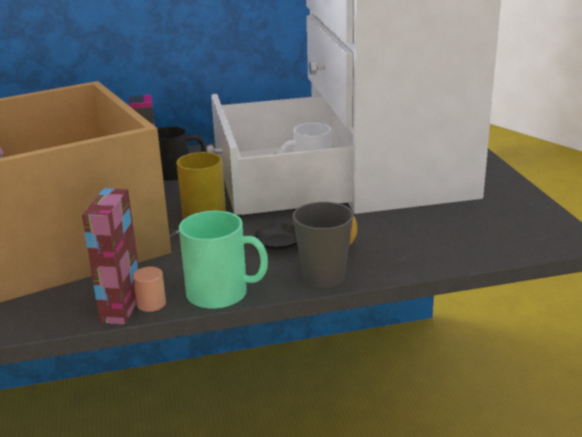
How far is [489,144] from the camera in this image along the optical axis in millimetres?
3274

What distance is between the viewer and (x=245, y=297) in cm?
115.3

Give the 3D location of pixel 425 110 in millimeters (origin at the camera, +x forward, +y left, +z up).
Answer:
(1327, -232, 186)

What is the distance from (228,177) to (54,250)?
0.36m

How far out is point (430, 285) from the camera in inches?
46.59

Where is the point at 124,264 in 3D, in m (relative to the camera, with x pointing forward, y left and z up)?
(1.087, 0.236, -0.065)

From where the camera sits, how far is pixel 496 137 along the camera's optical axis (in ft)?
10.98

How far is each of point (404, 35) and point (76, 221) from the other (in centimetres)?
60.3

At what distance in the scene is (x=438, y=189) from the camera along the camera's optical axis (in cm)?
140.3

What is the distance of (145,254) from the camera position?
1.26m

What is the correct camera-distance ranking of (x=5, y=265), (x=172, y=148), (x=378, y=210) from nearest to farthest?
(x=5, y=265) → (x=378, y=210) → (x=172, y=148)

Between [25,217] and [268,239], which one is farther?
[268,239]

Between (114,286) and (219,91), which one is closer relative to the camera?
(114,286)

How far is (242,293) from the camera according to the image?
1149mm

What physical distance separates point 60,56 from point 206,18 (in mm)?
317

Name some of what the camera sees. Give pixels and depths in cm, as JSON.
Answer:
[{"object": "box", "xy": [112, 254], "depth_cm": 104.6}]

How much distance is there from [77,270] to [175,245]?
0.17 meters

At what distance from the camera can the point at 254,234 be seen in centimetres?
129.2
